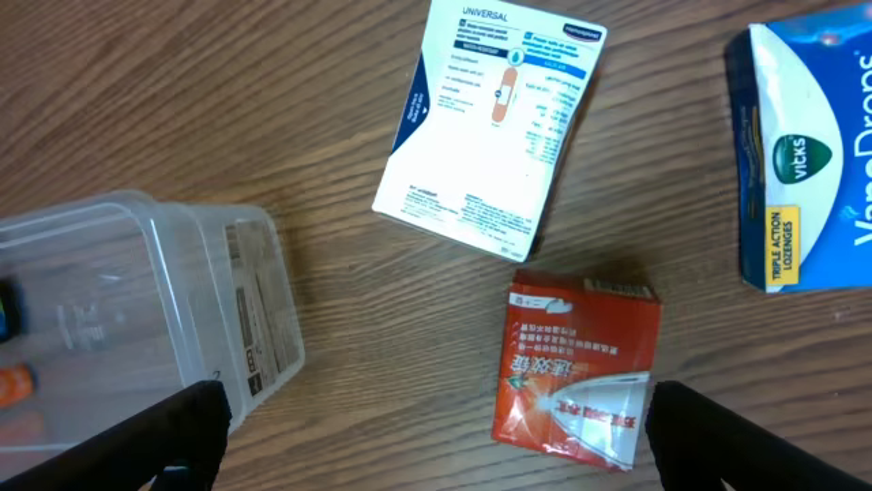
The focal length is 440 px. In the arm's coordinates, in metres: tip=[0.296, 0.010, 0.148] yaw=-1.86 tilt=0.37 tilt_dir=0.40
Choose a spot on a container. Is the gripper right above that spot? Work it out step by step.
Container: pixel (170, 295)
Spot straight below the gripper: (502, 266)
Gap right in the image ~ -0.116 m
Gap up in the image ~ 0.003 m
Image right, in the arm's axes = (cos(yaw), sin(yaw)) = (cos(-1.86), sin(-1.86)) = (-0.285, -0.958)
Image up, in the arm's axes = (-sin(yaw), cos(yaw)) = (0.958, -0.285)
Move = gap right * image right + gap up * image up = -0.116 * (-0.285, -0.958) + 0.003 * (0.958, -0.285) = (0.036, 0.110) m
Target = tip + move = (0.296, 0.010) + (0.036, 0.110) = (0.332, 0.120) m
Length of the move = sqrt(0.036**2 + 0.110**2) = 0.116 m
Lined up (within 0.02 m)? 0.116 >= 0.02, so no
